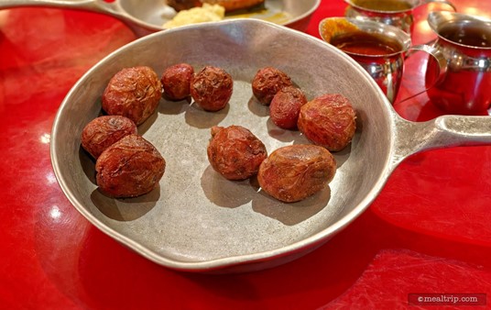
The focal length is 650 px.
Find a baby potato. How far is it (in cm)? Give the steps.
Pixel: (296, 171)
Endpoints: (259, 182), (335, 161)
Size in the image = sqrt((335 - 259)**2 + (182 - 161)**2) = 79 px
Actual size ~ 4.8 cm
Distance = focal length * actual size / size in the image = 650 * 4.8 / 79 = 39.5 cm
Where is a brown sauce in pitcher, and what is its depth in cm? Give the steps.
Pixel: (365, 44)
Endpoints: (331, 40), (401, 48)
Size in the image = sqrt((401 - 331)**2 + (48 - 40)**2) = 70 px
Actual size ~ 5.5 cm
Distance = focal length * actual size / size in the image = 650 * 5.5 / 70 = 51.1 cm
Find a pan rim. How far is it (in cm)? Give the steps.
Pixel: (232, 259)
Endpoints: (50, 154), (377, 193)
Size in the image = sqrt((377 - 50)**2 + (193 - 154)**2) = 329 px
Actual size ~ 17.7 cm
Distance = focal length * actual size / size in the image = 650 * 17.7 / 329 = 35.0 cm
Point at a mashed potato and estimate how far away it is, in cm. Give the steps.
Pixel: (197, 16)
Endpoints: (163, 25), (224, 9)
Size in the image = sqrt((224 - 163)**2 + (25 - 9)**2) = 63 px
Actual size ~ 5.8 cm
Distance = focal length * actual size / size in the image = 650 * 5.8 / 63 = 59.8 cm
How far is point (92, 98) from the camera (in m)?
0.453
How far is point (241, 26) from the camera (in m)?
0.494
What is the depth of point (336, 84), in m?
0.464
